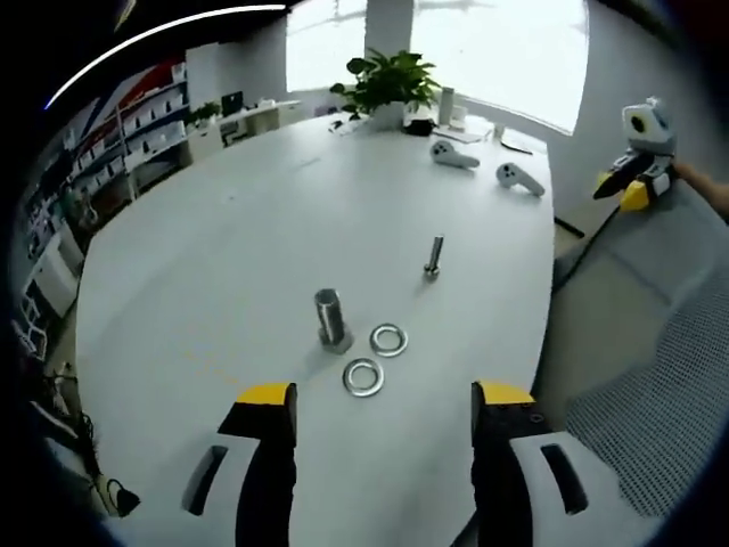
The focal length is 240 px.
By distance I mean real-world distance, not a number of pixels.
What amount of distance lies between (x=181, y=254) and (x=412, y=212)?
405mm

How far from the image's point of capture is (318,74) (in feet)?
8.256

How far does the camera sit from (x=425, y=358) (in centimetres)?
21.6

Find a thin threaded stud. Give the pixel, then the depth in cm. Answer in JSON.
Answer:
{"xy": [434, 259], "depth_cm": 26.3}

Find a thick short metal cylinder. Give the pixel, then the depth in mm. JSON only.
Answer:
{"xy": [330, 317], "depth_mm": 183}

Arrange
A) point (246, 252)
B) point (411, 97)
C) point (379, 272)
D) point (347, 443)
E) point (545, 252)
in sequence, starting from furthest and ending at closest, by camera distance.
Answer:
point (411, 97) → point (545, 252) → point (246, 252) → point (379, 272) → point (347, 443)

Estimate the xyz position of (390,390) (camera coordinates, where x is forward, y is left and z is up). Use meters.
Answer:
(0.195, -0.009, -0.098)

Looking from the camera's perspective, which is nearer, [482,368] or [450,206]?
[482,368]

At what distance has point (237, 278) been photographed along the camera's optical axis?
0.275 metres

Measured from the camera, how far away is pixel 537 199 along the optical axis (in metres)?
0.473

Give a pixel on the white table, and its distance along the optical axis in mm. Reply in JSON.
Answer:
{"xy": [228, 251], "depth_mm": 311}

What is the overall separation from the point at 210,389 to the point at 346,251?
0.235m

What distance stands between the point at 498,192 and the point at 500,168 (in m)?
0.077

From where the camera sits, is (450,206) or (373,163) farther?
(373,163)

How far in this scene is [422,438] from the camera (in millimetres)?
166

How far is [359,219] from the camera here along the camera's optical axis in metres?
0.364

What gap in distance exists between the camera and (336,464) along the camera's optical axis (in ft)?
0.487

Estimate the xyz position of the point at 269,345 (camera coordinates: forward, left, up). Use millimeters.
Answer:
(218, 111, -68)

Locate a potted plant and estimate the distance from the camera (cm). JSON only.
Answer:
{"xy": [387, 82], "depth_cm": 66.7}

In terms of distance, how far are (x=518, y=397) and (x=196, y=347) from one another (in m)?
0.294

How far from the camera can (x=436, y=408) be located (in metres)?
0.183
